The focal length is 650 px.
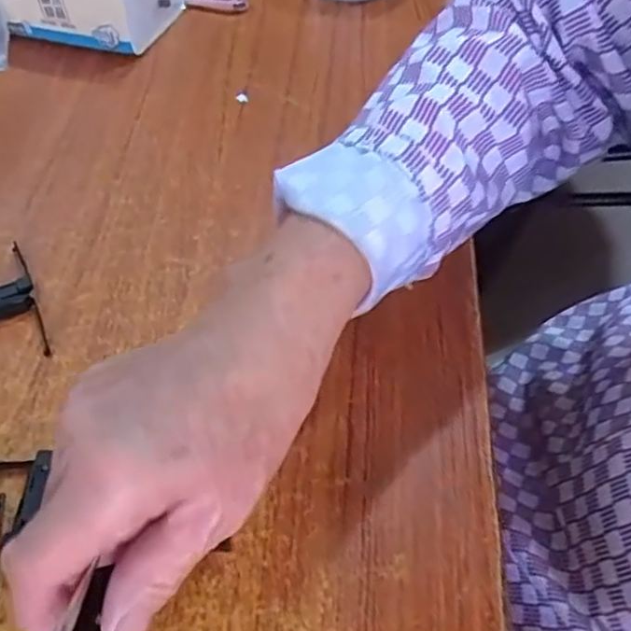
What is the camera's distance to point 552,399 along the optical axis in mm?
403

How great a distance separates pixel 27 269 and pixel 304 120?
8.35 inches

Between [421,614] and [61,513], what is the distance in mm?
152

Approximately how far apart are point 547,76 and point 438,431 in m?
0.166

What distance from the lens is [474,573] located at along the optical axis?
0.908 ft

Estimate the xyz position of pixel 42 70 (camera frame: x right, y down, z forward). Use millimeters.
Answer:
(-220, -198, 500)

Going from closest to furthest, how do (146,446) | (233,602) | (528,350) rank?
(146,446) < (233,602) < (528,350)

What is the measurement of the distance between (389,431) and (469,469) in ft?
0.128

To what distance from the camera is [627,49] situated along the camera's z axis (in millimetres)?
290

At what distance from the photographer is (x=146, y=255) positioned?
0.380m

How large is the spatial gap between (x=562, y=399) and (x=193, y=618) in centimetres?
24.7

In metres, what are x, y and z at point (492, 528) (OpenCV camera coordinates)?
(0.074, 0.090, 0.288)

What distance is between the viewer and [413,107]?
27.7cm

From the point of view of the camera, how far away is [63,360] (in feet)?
1.097

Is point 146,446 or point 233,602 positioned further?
point 233,602

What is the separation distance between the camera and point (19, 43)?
51.2cm

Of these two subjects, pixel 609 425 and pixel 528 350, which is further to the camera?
pixel 528 350

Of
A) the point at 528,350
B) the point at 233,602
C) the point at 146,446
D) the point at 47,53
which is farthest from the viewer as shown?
the point at 47,53

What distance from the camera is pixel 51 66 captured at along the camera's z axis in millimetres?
502

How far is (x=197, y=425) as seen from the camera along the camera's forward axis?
20.6 centimetres

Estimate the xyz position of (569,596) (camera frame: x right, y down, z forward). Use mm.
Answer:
(123, 137, 336)

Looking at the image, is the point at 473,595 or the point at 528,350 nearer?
the point at 473,595
